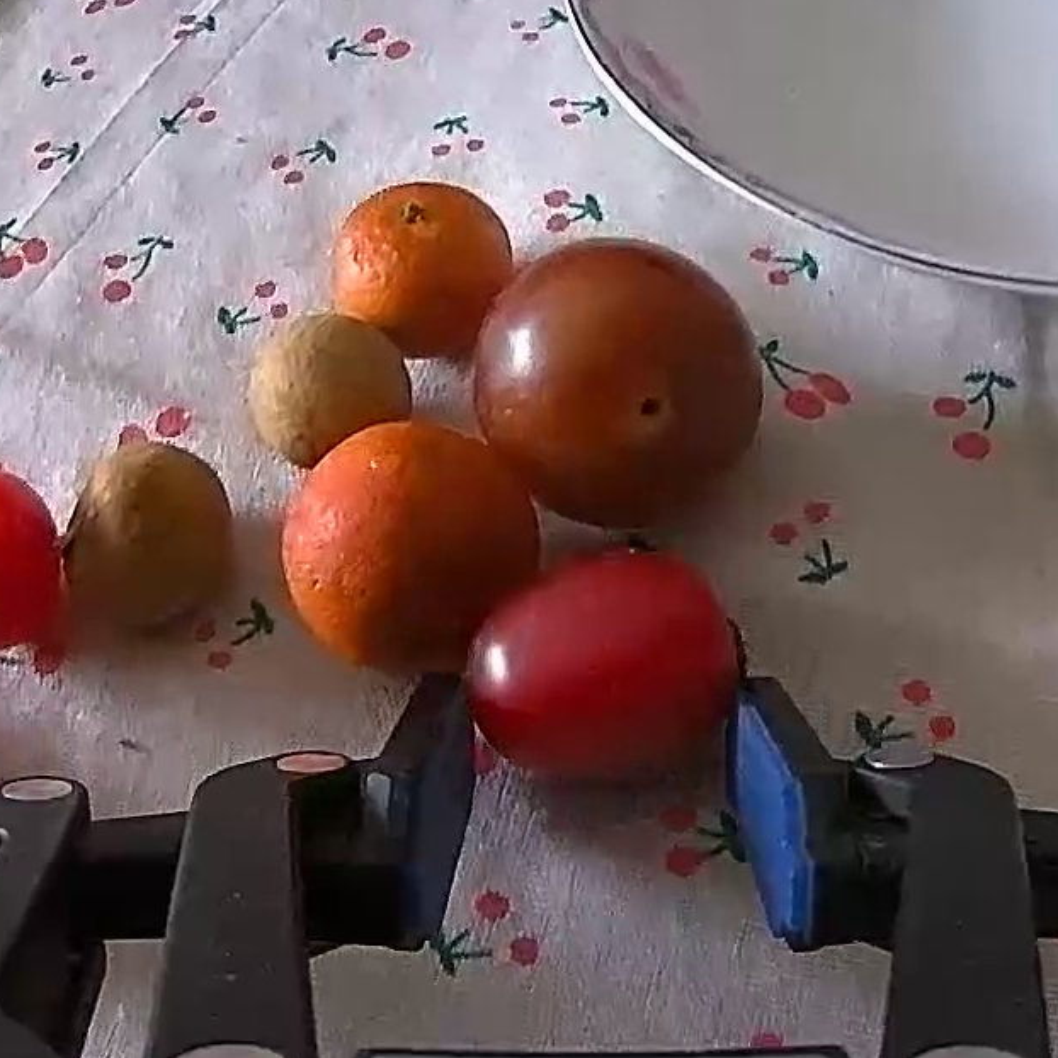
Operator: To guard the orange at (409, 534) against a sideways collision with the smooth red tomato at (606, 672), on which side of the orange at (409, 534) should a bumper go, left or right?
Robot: Right
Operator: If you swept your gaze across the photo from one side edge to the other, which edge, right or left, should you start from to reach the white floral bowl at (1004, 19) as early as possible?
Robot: Right
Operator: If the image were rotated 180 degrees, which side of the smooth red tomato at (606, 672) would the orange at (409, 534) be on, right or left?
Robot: Right
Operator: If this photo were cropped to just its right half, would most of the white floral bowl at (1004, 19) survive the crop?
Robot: Yes
